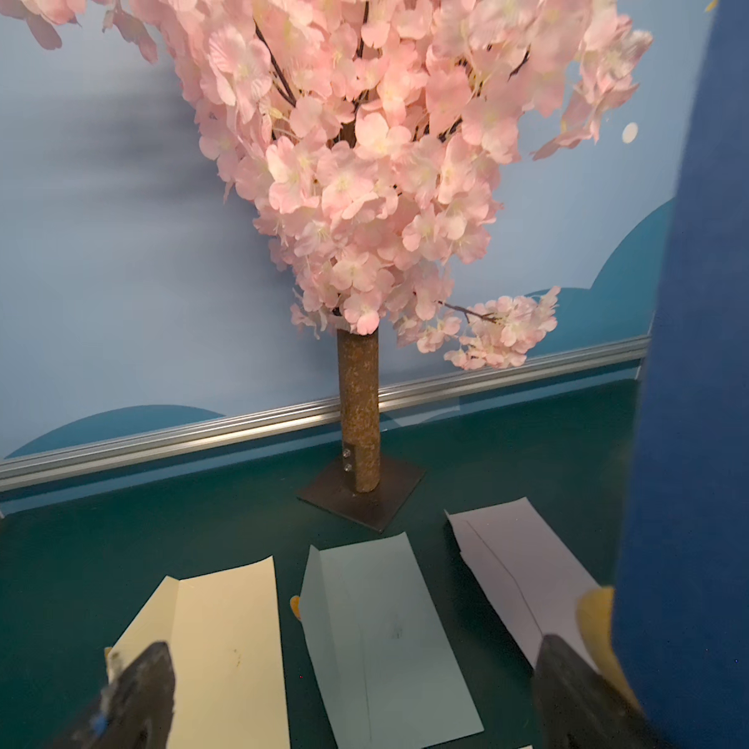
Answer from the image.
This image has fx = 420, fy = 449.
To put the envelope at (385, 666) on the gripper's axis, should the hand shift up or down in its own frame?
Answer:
Down.
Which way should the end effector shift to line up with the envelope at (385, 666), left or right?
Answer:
Right.
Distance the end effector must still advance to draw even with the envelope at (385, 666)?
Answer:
Approximately 182mm.
